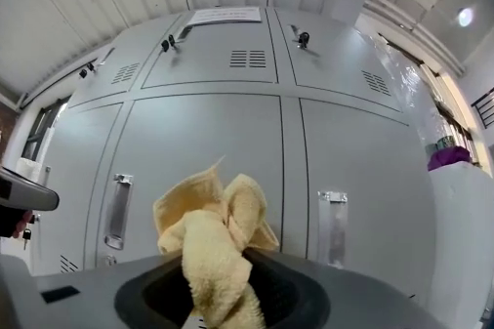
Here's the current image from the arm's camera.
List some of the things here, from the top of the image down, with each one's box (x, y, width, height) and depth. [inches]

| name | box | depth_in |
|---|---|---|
| grey metal locker cabinet | [143, 9, 133, 79] | 9.9 |
| grey metal locker cabinet | [97, 95, 186, 171] | 8.0 |
| clear plastic sheet | [314, 190, 34, 78] | 6.1 |

